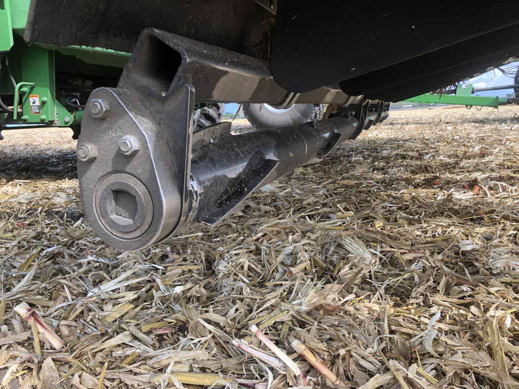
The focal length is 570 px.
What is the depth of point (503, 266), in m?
2.740
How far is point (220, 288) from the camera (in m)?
2.699
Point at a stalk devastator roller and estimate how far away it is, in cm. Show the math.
Location: (177, 158)
Edges: (79, 173), (382, 104)
Size in the image = √((382 - 79)² + (173 - 104)²) = 311 px
Real size ≈ 126.5 cm
Distance = focal length × real size / size in the image = 570 × 126.5 / 311 = 231.8 cm
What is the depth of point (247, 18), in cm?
268.8
